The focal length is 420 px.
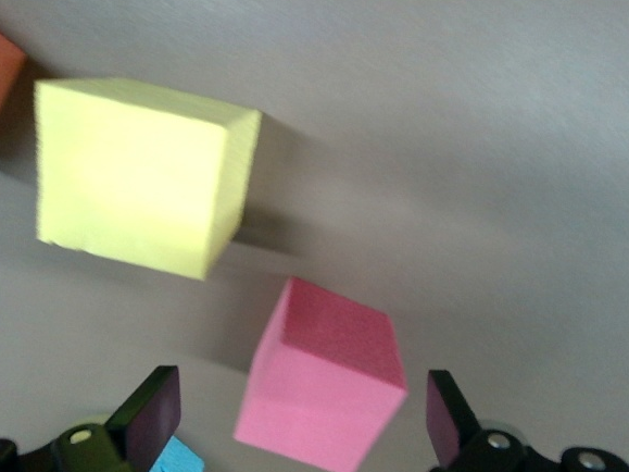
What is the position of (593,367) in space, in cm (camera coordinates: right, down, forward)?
(16.4, 7.7, 23.9)

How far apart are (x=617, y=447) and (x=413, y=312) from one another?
169 mm

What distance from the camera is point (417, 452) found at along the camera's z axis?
0.272 meters

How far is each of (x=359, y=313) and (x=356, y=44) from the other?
0.432 ft

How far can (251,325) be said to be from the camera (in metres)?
0.242

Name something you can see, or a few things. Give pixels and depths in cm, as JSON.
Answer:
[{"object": "crimson cube", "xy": [322, 377], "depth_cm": 18.0}, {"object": "yellow cube", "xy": [143, 174], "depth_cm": 14.9}]

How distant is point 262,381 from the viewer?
18.2 cm

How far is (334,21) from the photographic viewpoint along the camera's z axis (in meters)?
0.180

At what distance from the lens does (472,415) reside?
0.118 metres

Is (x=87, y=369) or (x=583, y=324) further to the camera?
(x=87, y=369)

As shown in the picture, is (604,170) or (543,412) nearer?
(604,170)

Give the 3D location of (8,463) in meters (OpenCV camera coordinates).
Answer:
(-0.070, 0.052, 0.100)

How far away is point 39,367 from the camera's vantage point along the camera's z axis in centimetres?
26.1

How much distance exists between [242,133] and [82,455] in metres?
0.118

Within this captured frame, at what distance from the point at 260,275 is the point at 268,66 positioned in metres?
0.106

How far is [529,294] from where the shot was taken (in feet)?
0.734

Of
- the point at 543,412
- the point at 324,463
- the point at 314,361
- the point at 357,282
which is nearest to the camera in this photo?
the point at 314,361

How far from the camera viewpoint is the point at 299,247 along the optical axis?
222 mm
